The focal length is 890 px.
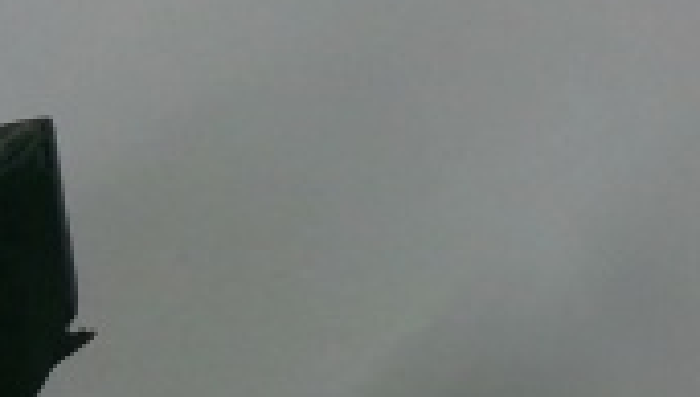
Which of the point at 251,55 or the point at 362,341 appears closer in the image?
the point at 362,341

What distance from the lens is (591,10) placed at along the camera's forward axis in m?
0.18

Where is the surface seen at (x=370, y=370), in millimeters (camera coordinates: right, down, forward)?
(4, 28, 151)

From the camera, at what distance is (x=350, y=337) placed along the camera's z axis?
0.15 meters

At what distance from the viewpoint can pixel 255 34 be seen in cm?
18.8

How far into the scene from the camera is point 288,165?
172 millimetres

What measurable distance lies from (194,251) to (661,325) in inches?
3.25

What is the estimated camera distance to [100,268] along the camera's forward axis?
16.5cm

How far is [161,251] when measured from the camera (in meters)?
0.17

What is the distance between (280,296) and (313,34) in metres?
0.06

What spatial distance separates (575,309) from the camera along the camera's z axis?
0.500 ft

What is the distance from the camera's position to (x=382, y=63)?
0.594 feet

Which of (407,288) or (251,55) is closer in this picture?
(407,288)

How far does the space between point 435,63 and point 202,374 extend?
0.07 metres

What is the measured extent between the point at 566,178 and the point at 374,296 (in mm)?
42

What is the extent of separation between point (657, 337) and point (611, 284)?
11 mm

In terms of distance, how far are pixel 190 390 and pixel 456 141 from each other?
6.5 cm

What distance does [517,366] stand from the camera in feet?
0.49

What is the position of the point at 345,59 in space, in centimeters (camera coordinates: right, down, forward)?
(-0.1, -2.9, 18.2)

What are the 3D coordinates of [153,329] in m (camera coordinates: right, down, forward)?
(-0.033, 0.022, 0.159)
